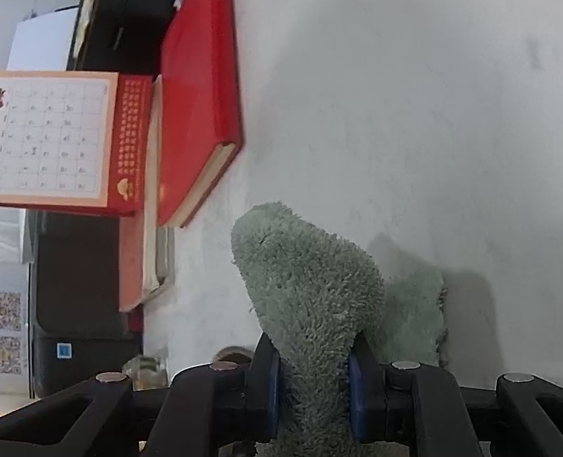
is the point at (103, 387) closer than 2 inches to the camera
No
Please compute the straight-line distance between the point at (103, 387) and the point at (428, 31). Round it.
7 inches
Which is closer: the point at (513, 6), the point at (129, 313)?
The point at (513, 6)
